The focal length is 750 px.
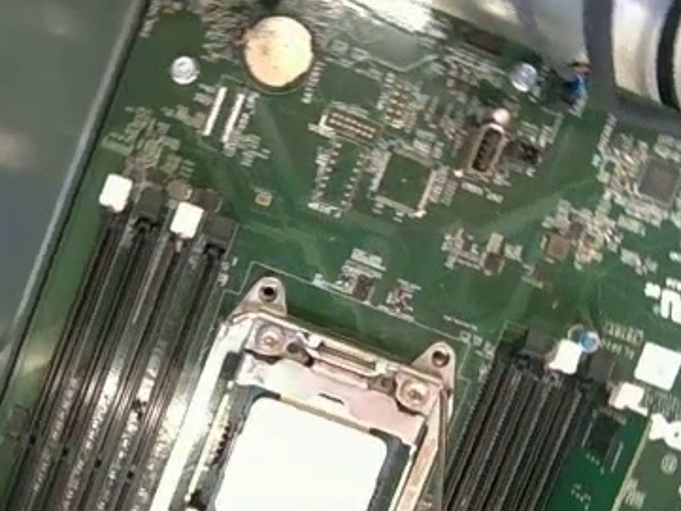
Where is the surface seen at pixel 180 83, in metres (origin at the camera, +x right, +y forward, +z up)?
(-0.047, 0.218, 0.051)

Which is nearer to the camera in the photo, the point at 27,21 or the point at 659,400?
the point at 27,21

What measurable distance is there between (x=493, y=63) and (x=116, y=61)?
0.112m

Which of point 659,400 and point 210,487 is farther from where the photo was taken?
point 659,400

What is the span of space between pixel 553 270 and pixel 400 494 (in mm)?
84

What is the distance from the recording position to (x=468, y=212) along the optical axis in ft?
0.759

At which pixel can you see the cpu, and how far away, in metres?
(293, 470), 0.221 metres

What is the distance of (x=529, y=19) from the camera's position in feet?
0.798

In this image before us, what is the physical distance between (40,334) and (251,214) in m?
0.073

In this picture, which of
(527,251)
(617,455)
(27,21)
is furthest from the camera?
(527,251)

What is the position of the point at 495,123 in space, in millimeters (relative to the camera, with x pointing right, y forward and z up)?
(44, 216, 38)

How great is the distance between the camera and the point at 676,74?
0.817 ft

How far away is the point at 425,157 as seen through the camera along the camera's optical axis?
0.229 m

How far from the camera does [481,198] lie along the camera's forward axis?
0.760ft

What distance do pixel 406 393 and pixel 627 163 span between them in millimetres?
98

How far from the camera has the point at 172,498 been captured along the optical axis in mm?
223

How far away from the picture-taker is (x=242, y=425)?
0.723 ft

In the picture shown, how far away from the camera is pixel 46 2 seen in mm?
145
